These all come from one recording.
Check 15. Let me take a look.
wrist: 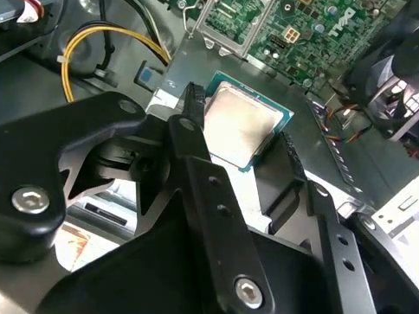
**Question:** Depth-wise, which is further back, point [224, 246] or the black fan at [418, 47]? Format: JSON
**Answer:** {"answer": "black fan at [418, 47]"}

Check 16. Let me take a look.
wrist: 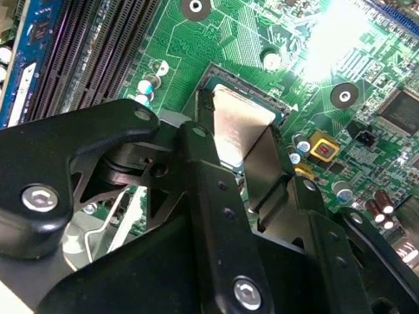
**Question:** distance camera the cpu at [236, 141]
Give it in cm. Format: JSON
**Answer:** {"answer_cm": 15.8}

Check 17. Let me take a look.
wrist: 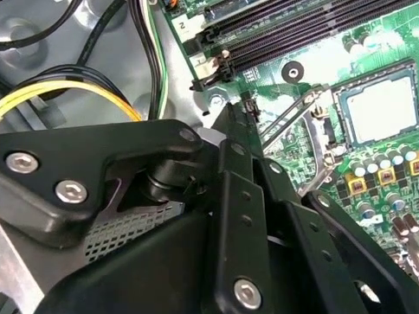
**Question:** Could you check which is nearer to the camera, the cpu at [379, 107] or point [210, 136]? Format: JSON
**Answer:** {"answer": "point [210, 136]"}

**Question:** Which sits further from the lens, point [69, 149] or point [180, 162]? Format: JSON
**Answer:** {"answer": "point [180, 162]"}

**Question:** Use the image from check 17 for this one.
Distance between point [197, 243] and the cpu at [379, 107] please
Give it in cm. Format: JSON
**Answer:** {"answer_cm": 14.6}

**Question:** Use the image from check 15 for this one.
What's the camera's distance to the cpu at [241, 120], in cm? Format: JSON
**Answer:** {"answer_cm": 14.7}

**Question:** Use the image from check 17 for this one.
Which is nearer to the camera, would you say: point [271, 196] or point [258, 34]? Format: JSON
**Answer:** {"answer": "point [271, 196]"}

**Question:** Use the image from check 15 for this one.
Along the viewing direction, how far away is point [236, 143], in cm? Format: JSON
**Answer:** {"answer_cm": 15.3}

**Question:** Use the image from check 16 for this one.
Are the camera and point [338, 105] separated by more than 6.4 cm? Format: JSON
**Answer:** {"answer": true}

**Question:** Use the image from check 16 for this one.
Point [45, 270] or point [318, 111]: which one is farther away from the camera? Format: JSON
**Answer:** {"answer": "point [318, 111]"}

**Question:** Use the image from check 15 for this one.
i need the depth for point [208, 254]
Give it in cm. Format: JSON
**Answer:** {"answer_cm": 6.7}

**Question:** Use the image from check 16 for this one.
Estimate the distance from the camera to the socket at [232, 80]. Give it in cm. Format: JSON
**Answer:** {"answer_cm": 14.6}

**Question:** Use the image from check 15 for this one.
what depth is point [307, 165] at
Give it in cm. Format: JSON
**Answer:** {"answer_cm": 20.3}

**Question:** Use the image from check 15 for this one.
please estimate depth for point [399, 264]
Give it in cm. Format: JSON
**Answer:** {"answer_cm": 10.0}

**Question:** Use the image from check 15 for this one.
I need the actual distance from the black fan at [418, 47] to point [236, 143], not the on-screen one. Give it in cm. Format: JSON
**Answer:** {"answer_cm": 13.4}

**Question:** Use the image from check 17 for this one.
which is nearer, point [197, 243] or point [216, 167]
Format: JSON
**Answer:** {"answer": "point [197, 243]"}

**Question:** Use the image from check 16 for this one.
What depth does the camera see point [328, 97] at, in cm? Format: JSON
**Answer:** {"answer_cm": 15.2}

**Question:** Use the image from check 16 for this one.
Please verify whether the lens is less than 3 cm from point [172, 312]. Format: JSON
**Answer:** {"answer": false}

